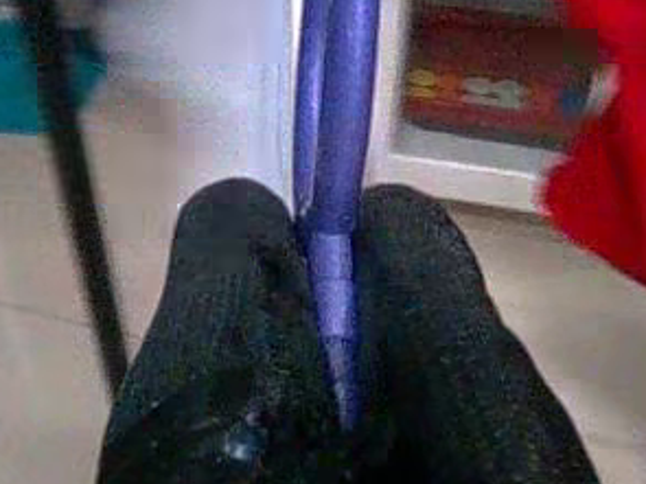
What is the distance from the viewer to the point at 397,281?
3.05 inches

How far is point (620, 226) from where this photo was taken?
45.7cm

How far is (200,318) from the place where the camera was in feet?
0.23

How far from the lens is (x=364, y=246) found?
84mm

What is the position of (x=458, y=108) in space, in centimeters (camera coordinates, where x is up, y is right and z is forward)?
(16.7, 16.7, 110.2)

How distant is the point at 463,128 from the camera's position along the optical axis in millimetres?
1118

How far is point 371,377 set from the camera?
0.238 feet

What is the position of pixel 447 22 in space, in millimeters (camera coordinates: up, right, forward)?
(257, 145, 1027)

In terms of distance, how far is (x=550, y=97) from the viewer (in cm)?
106.9

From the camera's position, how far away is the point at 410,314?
0.07 meters

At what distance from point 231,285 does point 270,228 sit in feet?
0.04

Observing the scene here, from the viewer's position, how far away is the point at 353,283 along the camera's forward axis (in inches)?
3.24

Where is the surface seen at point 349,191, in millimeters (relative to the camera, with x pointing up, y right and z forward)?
(5, 2, 88)

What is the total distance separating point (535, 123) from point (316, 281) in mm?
1057
